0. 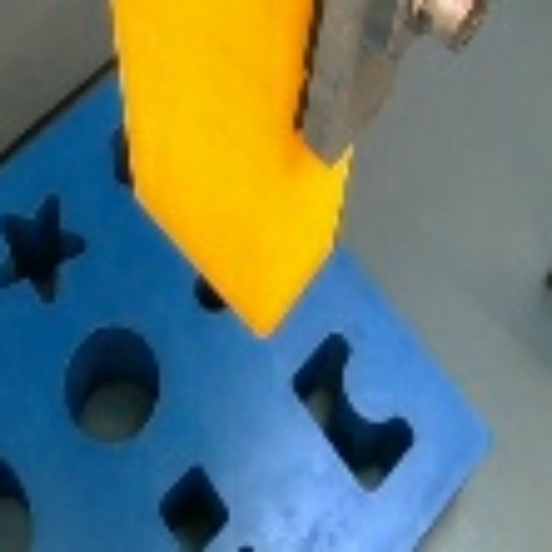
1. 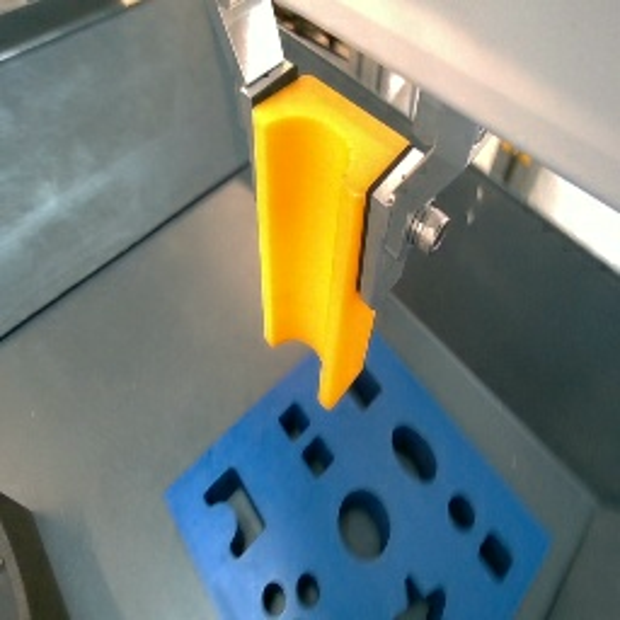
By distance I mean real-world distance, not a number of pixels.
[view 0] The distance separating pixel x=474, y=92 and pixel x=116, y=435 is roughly 27.4 centimetres.
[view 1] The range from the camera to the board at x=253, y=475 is 32.8 centimetres.
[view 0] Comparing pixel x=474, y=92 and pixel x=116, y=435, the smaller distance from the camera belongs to pixel x=116, y=435.
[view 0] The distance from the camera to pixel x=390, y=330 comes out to 37.8 centimetres.
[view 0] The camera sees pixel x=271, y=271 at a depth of 17.3 centimetres.
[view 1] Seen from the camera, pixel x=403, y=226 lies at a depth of 11.0 centimetres.
